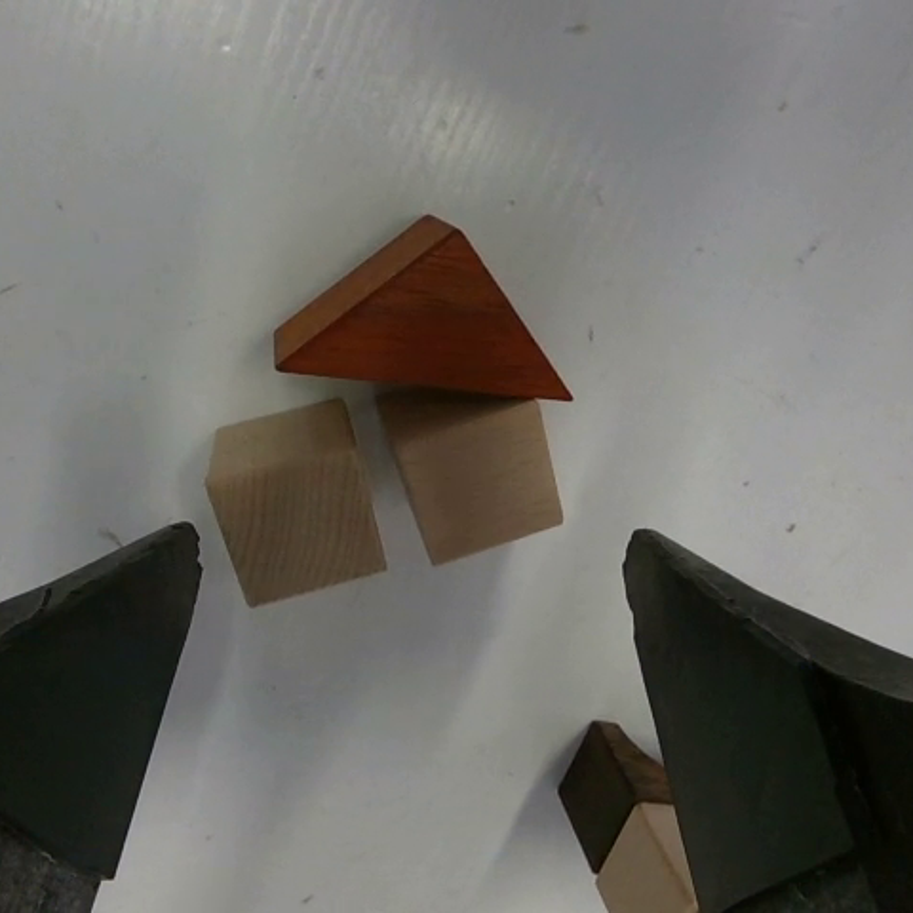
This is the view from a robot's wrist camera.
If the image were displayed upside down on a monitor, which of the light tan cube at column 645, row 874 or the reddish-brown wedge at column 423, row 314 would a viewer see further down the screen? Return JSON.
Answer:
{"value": "the reddish-brown wedge"}
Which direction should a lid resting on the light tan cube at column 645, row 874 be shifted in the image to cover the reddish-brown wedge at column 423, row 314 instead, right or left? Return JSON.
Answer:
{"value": "left"}
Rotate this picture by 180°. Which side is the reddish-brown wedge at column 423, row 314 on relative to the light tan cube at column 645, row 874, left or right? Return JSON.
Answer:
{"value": "right"}
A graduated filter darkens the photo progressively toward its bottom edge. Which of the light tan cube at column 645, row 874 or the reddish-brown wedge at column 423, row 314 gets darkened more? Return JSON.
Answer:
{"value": "the light tan cube"}
